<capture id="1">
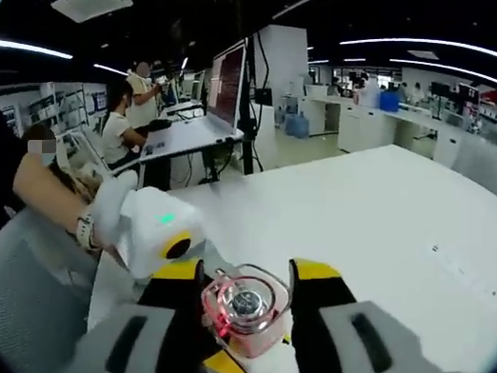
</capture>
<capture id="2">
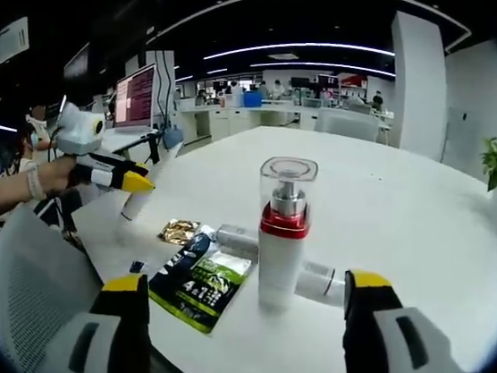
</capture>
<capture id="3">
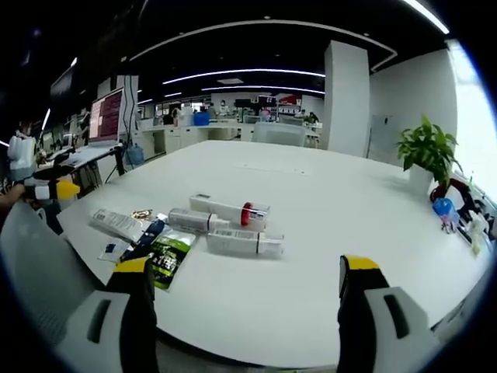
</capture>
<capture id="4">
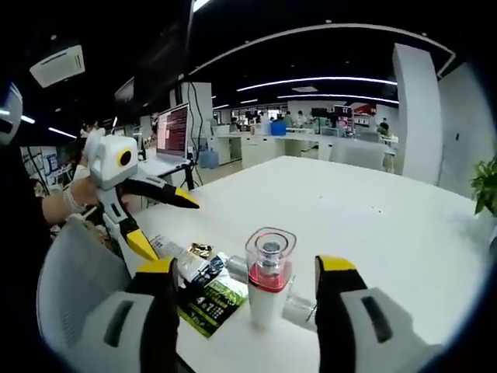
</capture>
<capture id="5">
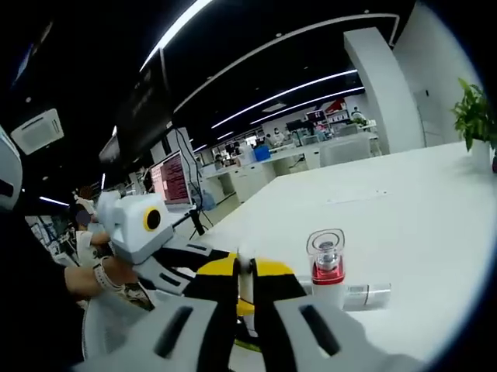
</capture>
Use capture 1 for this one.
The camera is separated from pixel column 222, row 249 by 33.2 cm.
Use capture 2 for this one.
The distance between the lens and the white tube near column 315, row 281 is 18.9 cm.
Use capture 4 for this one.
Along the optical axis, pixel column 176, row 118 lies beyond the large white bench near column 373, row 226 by 26.9 cm.
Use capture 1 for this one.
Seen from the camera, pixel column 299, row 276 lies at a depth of 8.2 cm.
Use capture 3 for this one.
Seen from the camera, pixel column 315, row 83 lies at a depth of 422.2 cm.
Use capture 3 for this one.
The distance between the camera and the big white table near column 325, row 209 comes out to 36.1 cm.
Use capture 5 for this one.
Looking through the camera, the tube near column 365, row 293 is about 15.3 cm away.
